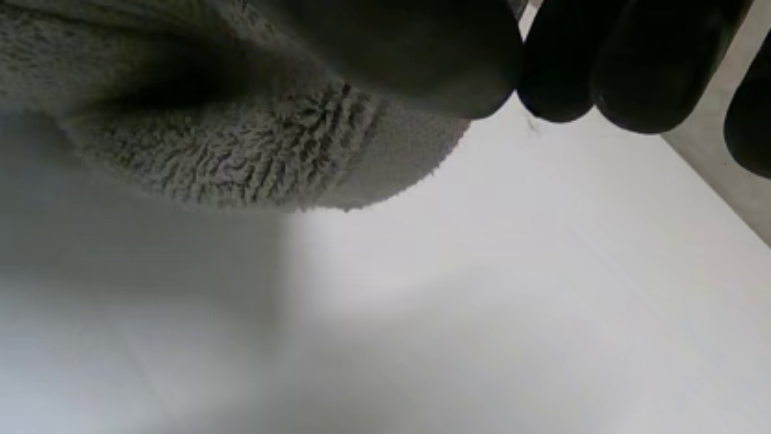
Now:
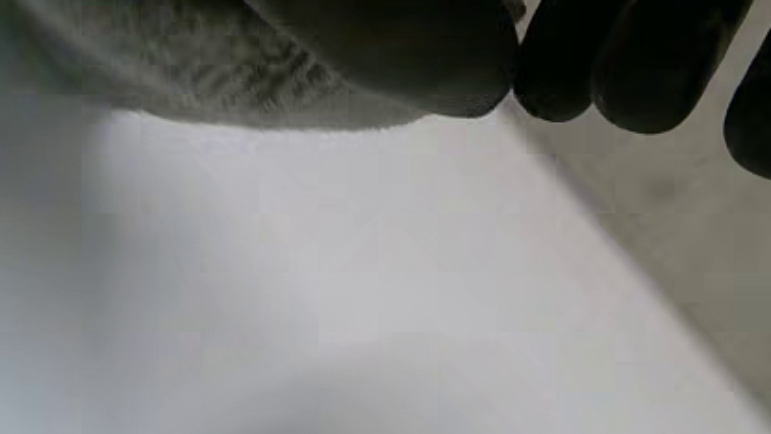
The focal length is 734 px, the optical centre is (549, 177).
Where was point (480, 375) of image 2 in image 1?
[612, 308]
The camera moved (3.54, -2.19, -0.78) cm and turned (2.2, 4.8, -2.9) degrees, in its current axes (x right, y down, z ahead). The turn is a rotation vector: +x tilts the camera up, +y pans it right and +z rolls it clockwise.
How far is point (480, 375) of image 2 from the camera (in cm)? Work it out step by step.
Same point in image 1: (612, 308)
Lens distortion: small
Without the rotation = (612, 308) rotated by (-2.2, -4.8, 2.9) degrees = (543, 338)
Shift in x = 543 - 480 = 63 px
Pixels from centre = 543 - 549 = -6 px
Depth = (focal length · move right - pixels from centre · move ahead) / shift = (734 · 3.54 - (-6) · (-0.78)) / 63 = (2598.36 - 4.68) / 63 = 2593.68 / 63 = 41.2 cm
